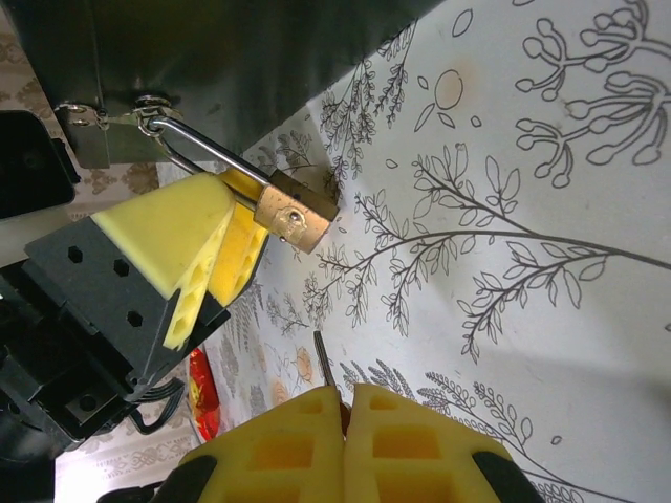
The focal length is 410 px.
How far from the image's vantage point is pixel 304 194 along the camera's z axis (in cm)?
13.9

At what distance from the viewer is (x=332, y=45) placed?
10.9cm

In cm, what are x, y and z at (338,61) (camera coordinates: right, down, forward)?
(0.0, -5.6, 12.0)

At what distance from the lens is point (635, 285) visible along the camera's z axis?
0.07m

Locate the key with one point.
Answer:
(323, 367)

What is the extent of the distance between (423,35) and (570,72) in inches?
1.66

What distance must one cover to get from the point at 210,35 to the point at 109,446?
796 mm

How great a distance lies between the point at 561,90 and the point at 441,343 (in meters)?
0.07

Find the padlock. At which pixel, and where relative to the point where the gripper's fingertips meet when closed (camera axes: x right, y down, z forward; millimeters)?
[297,218], offset (-15, -47, 48)

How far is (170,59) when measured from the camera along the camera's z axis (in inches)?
4.06

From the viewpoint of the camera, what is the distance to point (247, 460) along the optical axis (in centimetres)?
6.4

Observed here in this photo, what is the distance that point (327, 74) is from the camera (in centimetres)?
13.1

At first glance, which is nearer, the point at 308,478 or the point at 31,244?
the point at 308,478

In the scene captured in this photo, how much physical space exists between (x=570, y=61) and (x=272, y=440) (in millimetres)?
83

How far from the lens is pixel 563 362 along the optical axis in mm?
78

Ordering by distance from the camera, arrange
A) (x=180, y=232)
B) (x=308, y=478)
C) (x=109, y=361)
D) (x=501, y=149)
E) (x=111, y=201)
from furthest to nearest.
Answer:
(x=111, y=201) → (x=109, y=361) → (x=180, y=232) → (x=501, y=149) → (x=308, y=478)

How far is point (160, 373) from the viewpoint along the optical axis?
0.485 feet

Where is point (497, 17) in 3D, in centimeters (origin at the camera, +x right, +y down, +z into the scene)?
(3.2, -4.7, 8.1)

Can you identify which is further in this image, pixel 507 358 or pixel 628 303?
pixel 507 358
